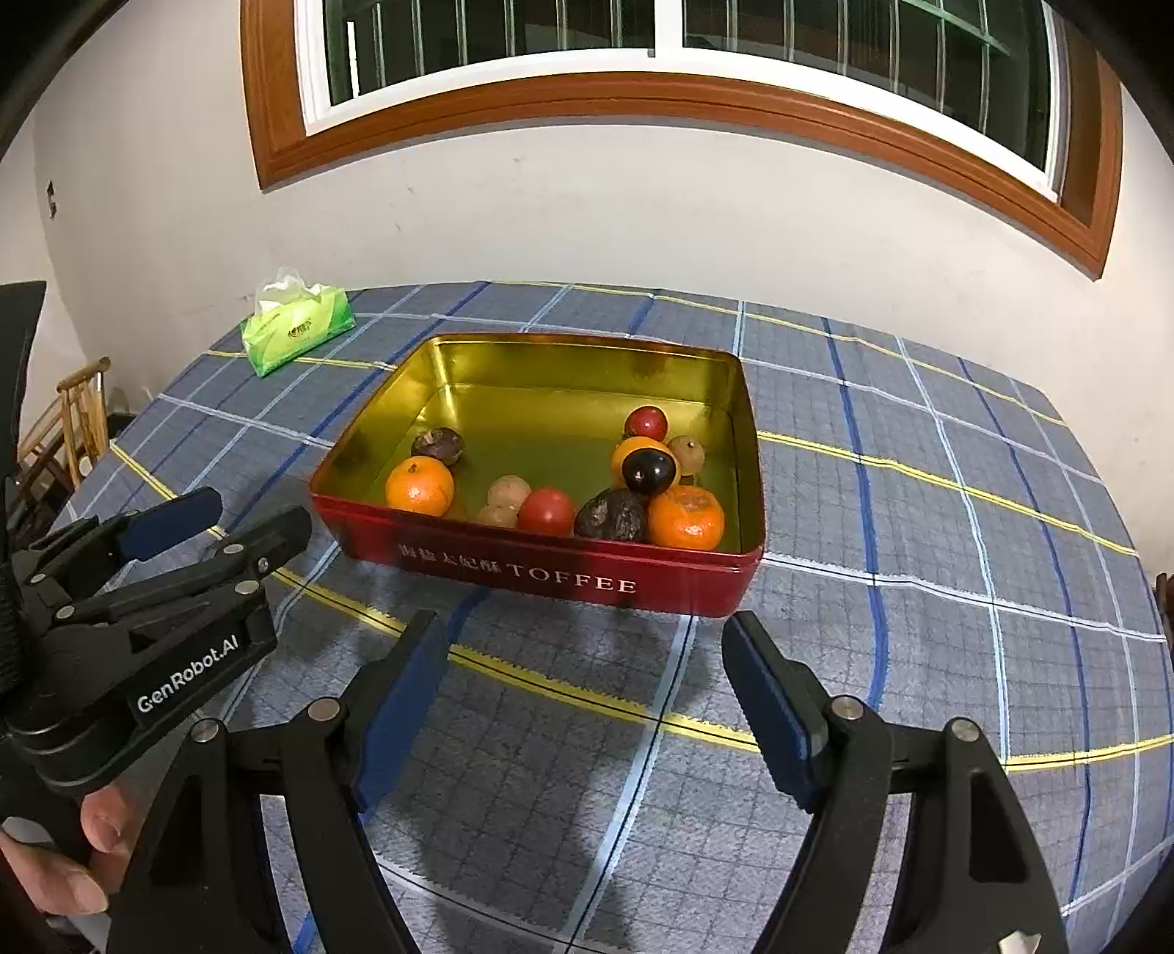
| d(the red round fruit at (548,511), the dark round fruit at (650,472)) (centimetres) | 5 |
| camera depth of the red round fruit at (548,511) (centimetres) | 23 |
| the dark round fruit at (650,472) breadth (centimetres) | 3 |
